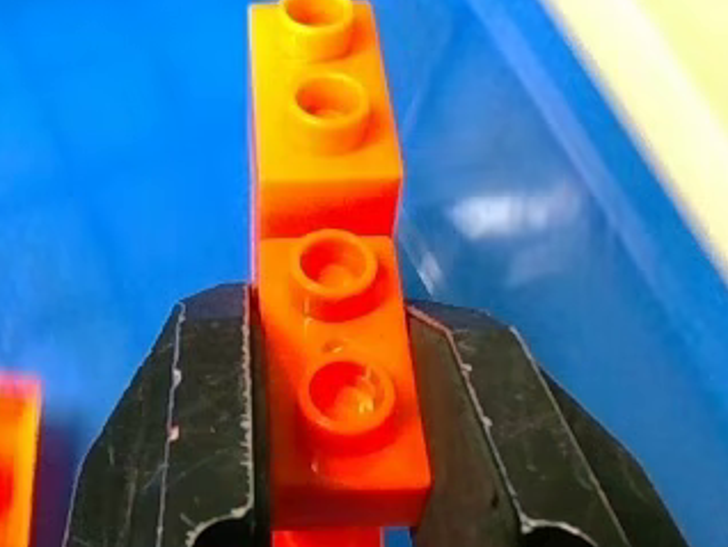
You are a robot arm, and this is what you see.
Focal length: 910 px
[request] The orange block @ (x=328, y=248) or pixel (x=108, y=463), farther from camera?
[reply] orange block @ (x=328, y=248)
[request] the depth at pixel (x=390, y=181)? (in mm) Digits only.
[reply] 105
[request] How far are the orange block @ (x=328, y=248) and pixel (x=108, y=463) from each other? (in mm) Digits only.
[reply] 42
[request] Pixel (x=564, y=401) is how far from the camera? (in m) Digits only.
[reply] 0.081
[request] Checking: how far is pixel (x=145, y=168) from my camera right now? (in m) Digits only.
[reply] 0.183
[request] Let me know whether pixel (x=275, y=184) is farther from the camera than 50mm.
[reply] Yes
